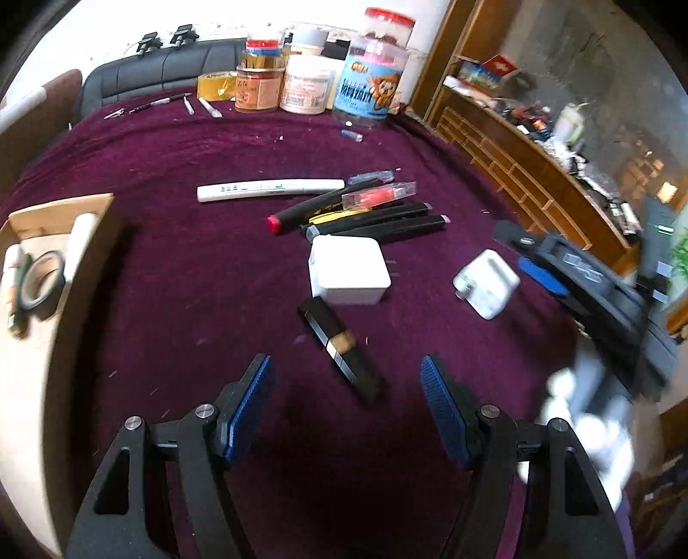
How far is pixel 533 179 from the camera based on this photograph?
684 mm

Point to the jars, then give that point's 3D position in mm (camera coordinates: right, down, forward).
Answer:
(301,88), at (-72, -332, 337)

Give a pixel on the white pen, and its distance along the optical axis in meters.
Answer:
[271,190], 0.225 meters

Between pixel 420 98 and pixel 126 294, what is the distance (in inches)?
67.51

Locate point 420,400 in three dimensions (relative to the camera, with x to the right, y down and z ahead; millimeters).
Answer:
(49, 72, 158)

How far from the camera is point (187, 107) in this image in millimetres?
328

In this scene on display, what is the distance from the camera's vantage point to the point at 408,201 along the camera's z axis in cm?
28.8

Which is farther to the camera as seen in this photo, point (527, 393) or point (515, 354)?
point (515, 354)

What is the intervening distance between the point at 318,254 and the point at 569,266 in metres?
0.16

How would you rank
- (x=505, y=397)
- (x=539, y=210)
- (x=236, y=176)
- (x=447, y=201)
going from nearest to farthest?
(x=505, y=397), (x=236, y=176), (x=447, y=201), (x=539, y=210)

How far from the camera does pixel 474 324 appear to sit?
208mm

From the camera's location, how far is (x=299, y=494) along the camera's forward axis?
10.9 cm

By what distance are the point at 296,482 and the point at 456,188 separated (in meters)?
0.40

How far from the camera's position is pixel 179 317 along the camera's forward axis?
5.79 inches

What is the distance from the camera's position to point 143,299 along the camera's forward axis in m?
0.14

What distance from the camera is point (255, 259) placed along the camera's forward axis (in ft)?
0.62

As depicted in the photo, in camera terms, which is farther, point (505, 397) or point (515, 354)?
point (515, 354)

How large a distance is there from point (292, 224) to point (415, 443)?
0.617 ft

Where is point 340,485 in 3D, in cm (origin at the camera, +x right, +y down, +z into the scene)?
(-0.3, 10.7, 11.7)
